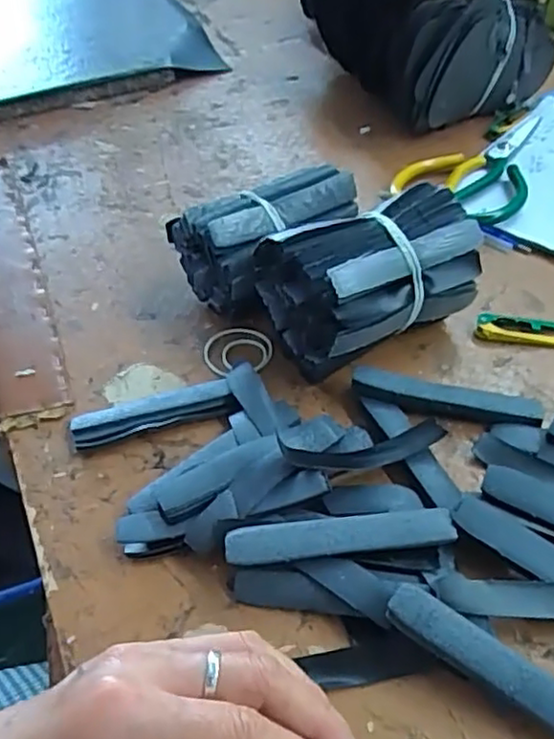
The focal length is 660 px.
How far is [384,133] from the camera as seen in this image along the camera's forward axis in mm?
659

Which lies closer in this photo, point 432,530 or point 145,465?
point 432,530

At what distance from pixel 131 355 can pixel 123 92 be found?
1.273 feet

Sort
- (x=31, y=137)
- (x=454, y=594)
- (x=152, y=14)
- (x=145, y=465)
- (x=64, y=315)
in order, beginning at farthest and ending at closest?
(x=152, y=14)
(x=31, y=137)
(x=64, y=315)
(x=145, y=465)
(x=454, y=594)

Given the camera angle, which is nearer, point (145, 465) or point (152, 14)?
point (145, 465)

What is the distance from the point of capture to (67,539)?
14.19 inches

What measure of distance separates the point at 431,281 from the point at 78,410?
0.786ft

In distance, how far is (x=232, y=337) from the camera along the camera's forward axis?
46.8 cm

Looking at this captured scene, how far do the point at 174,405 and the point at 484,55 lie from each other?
1.401 ft

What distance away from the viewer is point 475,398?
1.312 feet

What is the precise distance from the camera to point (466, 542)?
329 millimetres

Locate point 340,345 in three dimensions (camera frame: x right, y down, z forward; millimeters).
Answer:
(38, -10, 399)

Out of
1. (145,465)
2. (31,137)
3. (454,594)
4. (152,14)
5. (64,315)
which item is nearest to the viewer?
(454,594)

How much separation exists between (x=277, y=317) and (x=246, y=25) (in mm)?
587

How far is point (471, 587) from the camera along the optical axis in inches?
12.23

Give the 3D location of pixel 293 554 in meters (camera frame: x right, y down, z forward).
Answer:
(0.008, 0.095, 0.320)

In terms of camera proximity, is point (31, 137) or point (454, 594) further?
point (31, 137)

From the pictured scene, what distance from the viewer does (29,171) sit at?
0.64 metres

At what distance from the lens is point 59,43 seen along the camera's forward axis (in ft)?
2.56

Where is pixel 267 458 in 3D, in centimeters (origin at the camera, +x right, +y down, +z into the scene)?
(-0.5, 5.3, 36.5)

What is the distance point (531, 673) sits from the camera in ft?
0.91

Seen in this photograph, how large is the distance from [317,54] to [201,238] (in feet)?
1.46

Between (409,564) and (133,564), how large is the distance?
0.15 metres
